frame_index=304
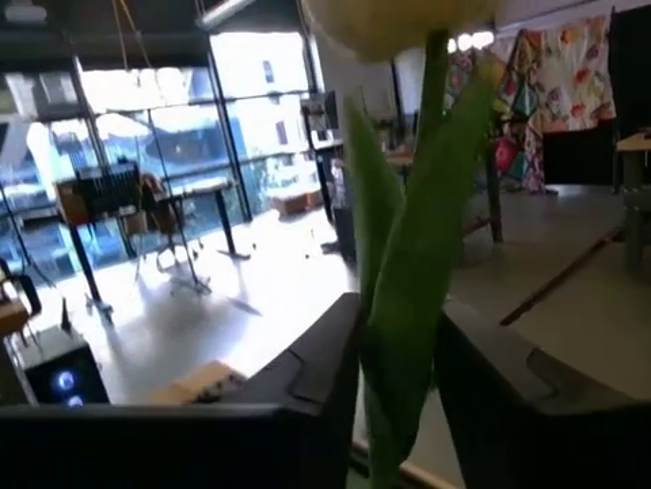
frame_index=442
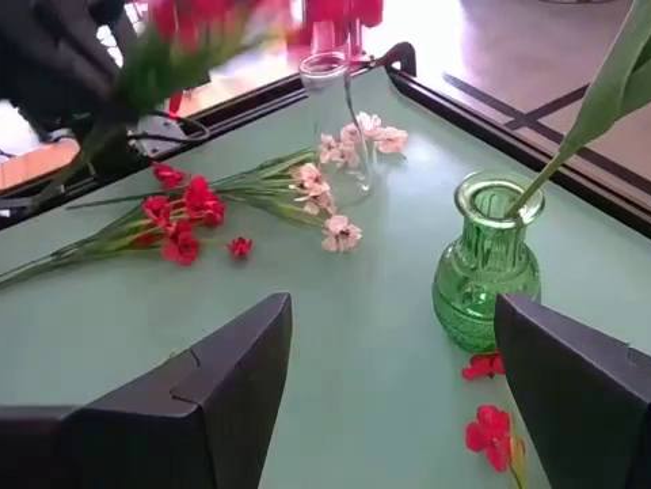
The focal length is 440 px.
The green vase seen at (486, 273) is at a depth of 0.26 m.
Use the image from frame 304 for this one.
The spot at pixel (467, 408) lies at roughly 0.08 m from the camera.
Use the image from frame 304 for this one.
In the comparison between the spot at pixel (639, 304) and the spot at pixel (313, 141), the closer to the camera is the spot at pixel (639, 304).
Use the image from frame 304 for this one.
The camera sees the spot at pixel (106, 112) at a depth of 4.58 m.
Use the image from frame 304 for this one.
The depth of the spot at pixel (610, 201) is 4.11 m.
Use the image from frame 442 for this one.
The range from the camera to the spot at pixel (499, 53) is 2.43 m.
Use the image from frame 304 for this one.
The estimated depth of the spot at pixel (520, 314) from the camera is 2.45 m.
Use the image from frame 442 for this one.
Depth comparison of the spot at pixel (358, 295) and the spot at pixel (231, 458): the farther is the spot at pixel (358, 295).
